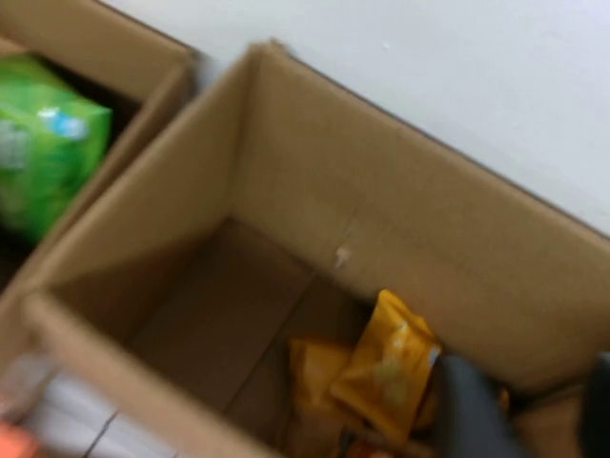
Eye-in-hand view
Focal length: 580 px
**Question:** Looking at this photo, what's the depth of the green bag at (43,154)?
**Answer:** Approximately 33.4 cm.

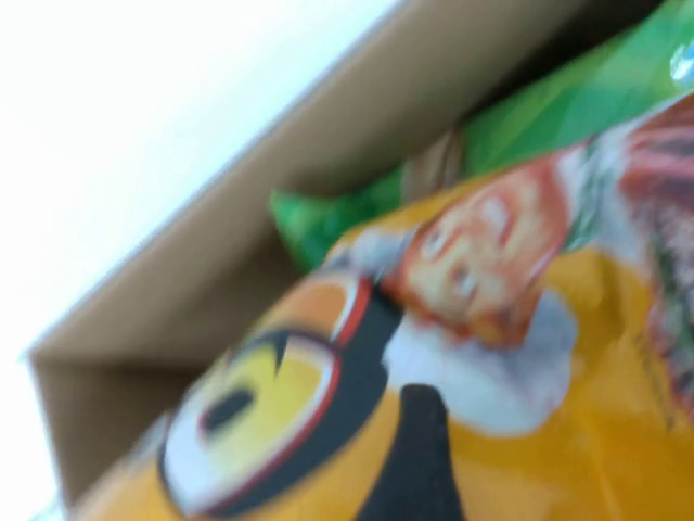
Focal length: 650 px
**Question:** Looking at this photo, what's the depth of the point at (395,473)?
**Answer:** Approximately 8.2 cm.

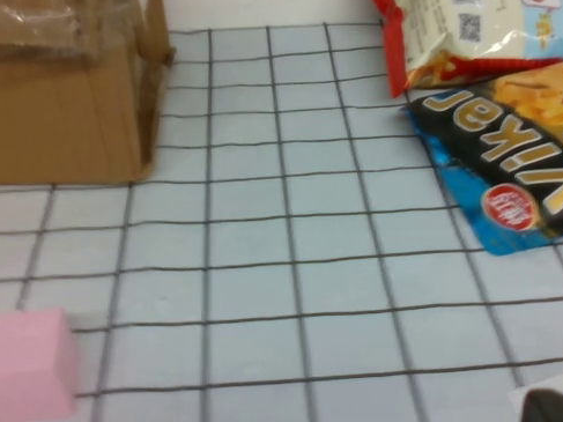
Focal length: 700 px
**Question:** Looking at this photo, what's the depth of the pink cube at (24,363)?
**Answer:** Approximately 30.0 cm.

